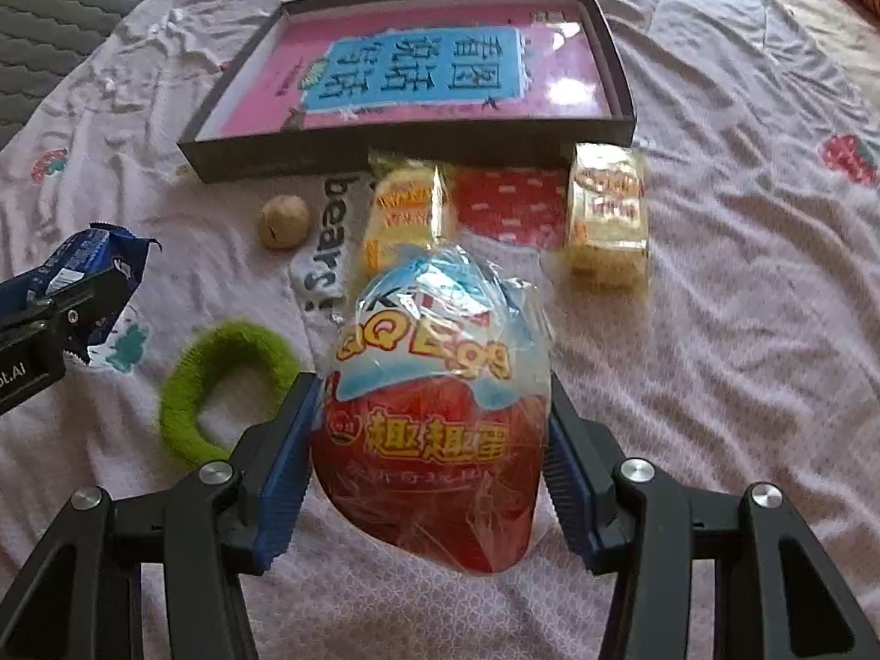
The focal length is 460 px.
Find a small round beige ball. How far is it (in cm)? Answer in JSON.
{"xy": [284, 224], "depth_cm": 24.7}
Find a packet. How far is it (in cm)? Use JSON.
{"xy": [430, 424], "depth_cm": 7.9}
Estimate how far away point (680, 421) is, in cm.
15.5
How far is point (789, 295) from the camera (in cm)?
17.9
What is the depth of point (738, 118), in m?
0.261
